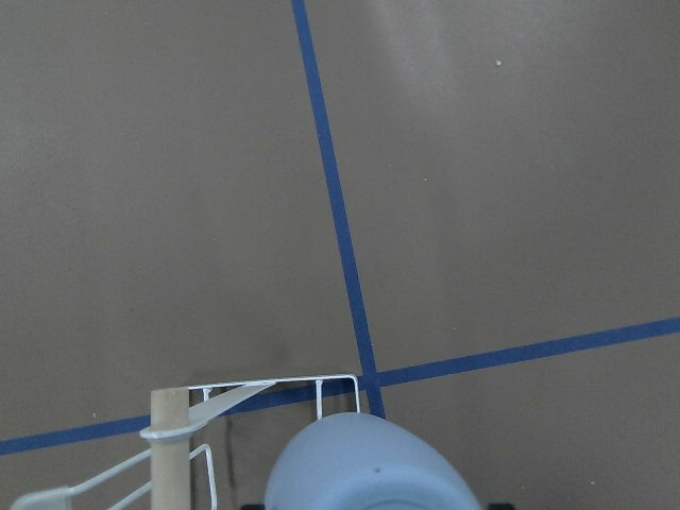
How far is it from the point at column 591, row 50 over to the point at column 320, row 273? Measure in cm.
26.2cm
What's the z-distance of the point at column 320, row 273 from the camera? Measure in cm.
36.0cm
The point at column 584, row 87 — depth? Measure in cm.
36.4cm
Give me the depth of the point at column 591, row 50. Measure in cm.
36.8cm
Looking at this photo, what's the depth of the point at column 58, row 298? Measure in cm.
37.3cm
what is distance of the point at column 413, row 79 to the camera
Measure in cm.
37.5cm
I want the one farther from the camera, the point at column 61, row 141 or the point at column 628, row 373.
the point at column 61, row 141
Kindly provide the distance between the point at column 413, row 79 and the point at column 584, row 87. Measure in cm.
12.6cm
